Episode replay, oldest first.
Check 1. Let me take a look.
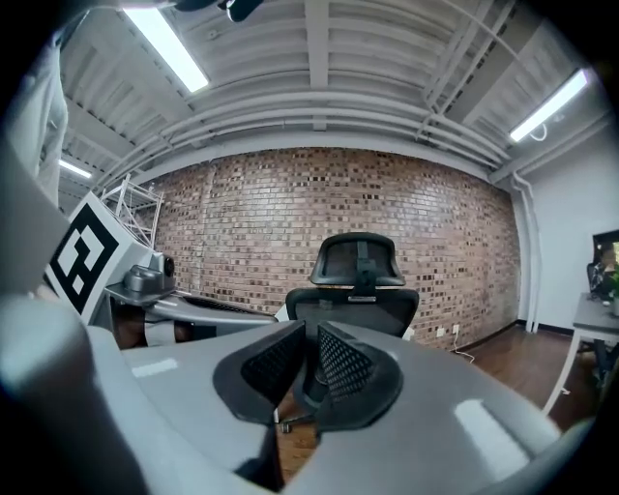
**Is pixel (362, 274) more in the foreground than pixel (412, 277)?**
yes

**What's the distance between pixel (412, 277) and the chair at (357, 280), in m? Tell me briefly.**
Just about 1.15 m.

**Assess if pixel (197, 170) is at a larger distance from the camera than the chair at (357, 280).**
yes

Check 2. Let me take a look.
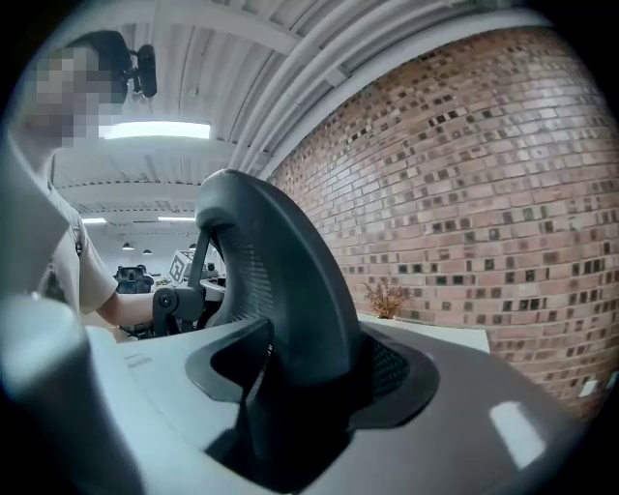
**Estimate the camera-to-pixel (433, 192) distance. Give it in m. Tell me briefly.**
Looks like 0.54 m.

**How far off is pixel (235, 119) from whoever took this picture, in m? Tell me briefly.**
Approximately 1.42 m.

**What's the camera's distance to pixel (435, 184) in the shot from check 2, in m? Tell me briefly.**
0.53 m from the camera.

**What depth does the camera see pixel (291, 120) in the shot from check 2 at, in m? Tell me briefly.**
Its depth is about 1.36 m.

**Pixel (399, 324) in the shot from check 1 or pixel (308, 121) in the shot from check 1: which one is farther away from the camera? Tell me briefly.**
The more distant is pixel (308, 121) in the shot from check 1.

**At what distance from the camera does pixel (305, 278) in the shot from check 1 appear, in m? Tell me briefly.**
The depth is 1.28 m.

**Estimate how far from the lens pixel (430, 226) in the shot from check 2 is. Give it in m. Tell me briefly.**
The camera is 0.57 m from pixel (430, 226) in the shot from check 2.

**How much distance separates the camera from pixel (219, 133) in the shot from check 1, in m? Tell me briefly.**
Estimated at 1.26 m.

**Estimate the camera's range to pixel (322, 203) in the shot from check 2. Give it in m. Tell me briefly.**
Maybe 1.14 m.

